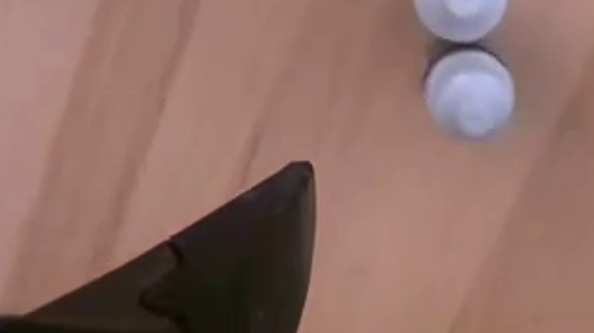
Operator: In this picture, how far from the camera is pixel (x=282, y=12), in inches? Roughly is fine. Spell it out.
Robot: Six inches.
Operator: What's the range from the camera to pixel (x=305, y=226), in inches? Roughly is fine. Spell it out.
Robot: Four inches.
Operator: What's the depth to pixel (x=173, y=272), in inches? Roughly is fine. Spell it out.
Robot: Three inches.
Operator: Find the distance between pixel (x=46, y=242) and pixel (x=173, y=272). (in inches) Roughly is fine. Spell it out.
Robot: Five inches.
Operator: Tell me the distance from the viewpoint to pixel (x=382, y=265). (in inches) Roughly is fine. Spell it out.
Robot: Seven inches.
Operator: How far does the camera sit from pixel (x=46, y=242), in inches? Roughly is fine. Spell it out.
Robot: Seven inches.
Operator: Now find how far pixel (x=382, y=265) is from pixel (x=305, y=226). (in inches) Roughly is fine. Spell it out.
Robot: Three inches.
